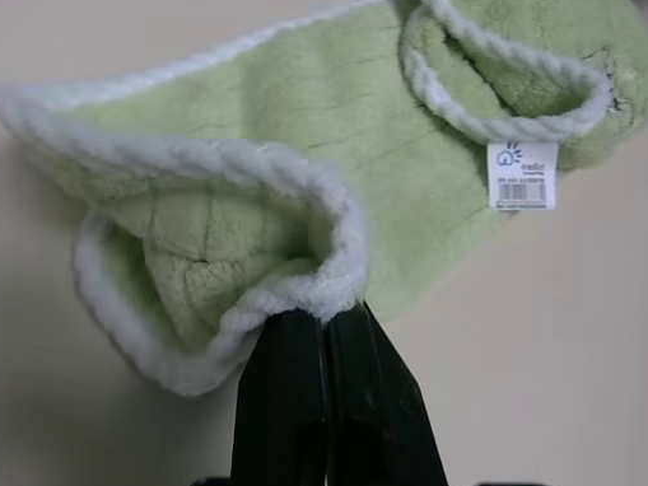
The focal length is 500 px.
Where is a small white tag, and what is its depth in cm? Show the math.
Location: (520, 167)
Edges: (523, 143), (523, 209)
Span in the image = 209 - 143 = 66 px
Actual span ≈ 2.1 cm
Depth = focal length · actual span / span in the image = 500 · 2.1 / 66 = 15.9 cm
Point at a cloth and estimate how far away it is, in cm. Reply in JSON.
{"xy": [290, 167], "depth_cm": 10.3}
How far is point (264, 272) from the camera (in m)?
0.11
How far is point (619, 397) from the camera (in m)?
0.20
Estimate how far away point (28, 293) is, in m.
0.14
